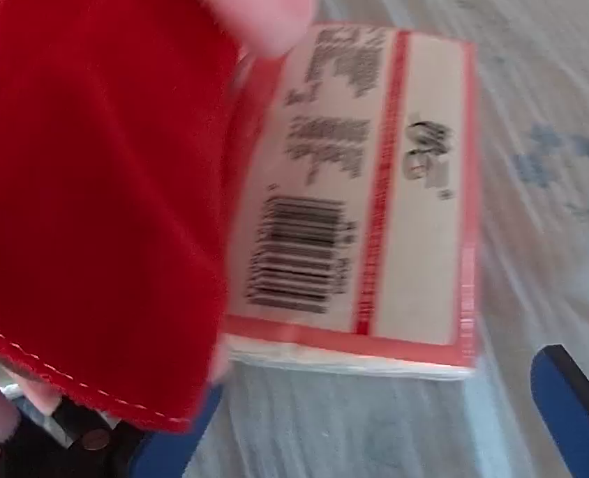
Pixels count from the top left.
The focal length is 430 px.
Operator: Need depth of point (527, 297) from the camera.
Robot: Approximately 143 millimetres.
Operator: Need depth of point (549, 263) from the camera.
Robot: Approximately 146 millimetres.
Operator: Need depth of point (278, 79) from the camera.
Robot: Approximately 132 millimetres.
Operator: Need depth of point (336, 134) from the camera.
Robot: Approximately 121 millimetres.
